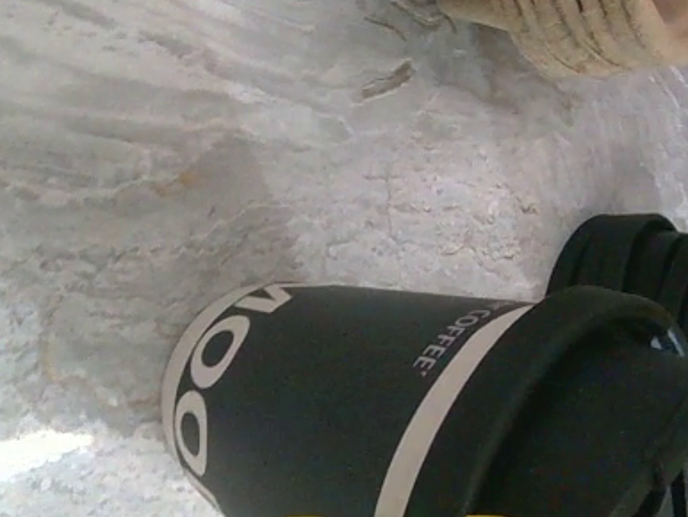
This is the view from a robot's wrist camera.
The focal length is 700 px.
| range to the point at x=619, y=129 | 0.321 m |
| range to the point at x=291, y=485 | 0.125 m |
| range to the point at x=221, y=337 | 0.169 m |
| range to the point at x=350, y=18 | 0.212 m |
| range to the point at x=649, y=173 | 0.347 m |
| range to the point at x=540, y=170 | 0.284 m |
